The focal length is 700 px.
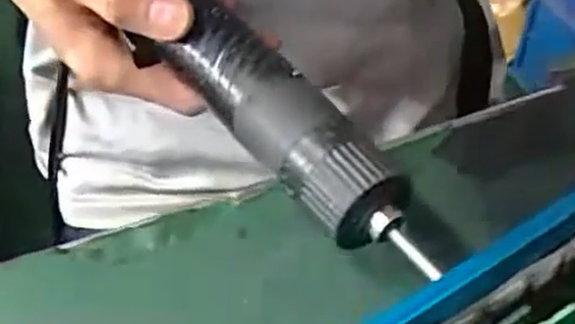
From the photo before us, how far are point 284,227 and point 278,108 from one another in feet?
0.154

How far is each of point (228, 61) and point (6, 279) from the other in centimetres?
11.7

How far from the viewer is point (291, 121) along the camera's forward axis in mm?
239

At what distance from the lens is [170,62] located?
0.927ft

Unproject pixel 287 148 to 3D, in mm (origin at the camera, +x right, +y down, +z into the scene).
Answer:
(0, -5, 239)

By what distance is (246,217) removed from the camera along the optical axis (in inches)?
10.53

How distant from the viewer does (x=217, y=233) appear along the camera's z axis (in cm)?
26.6

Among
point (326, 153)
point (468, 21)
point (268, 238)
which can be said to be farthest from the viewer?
point (468, 21)

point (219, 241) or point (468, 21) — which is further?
point (468, 21)

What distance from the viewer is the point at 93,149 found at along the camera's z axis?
450 mm

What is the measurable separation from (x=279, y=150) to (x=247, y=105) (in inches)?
0.85

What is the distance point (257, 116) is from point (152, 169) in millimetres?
213

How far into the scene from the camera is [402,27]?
42.6 centimetres

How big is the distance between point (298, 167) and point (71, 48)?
5.00 inches

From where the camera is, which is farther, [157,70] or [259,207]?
[157,70]

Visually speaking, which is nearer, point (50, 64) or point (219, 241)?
point (219, 241)

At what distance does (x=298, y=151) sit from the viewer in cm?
23.5

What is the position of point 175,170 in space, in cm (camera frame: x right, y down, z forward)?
(-7.1, 0.5, 44.1)

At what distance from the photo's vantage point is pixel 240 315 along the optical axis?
24.3 centimetres

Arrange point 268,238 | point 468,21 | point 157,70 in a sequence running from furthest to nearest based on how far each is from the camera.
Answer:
point 468,21 → point 157,70 → point 268,238

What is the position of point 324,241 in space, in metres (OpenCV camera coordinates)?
(0.013, 0.029, 0.256)

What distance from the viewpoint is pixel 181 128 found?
0.435 metres

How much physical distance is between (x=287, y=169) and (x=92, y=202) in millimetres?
261
